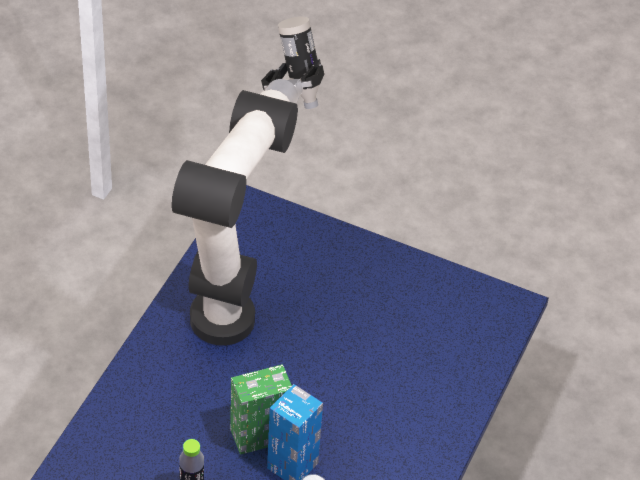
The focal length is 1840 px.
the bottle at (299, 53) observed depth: 3.80 metres
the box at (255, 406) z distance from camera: 3.41 metres
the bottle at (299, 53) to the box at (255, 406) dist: 0.80 metres
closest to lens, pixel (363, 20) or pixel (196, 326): pixel (196, 326)
